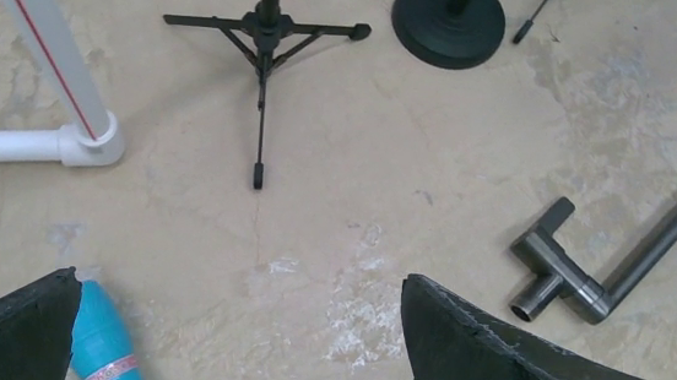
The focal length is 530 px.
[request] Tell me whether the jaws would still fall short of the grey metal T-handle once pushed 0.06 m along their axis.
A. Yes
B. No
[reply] A
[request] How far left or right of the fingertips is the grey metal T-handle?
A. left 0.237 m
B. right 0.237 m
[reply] B
